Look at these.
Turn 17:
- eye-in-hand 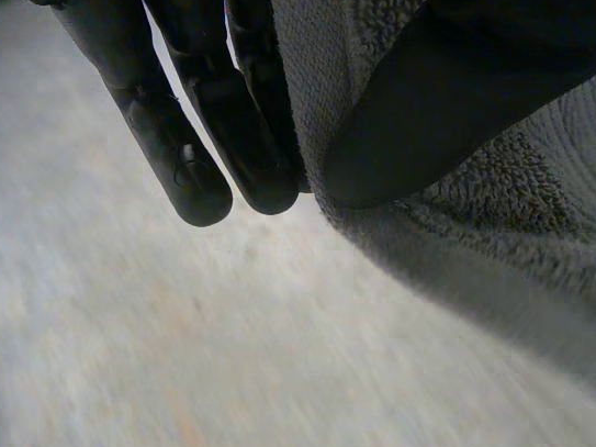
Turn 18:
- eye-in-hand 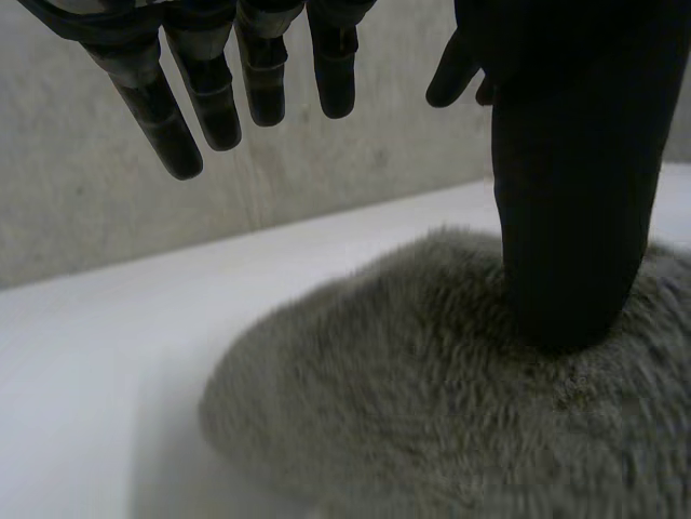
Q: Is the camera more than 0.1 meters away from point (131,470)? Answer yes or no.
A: yes
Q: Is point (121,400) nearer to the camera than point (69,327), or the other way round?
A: point (121,400)
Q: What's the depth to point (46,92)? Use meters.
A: 0.481 meters
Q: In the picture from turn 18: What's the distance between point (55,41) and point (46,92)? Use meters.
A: 0.057 meters
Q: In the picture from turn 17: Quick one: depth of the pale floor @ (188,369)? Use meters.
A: 0.554 meters
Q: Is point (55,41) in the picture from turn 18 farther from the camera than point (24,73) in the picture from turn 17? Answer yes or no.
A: no
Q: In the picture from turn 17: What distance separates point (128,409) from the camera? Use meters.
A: 0.541 meters
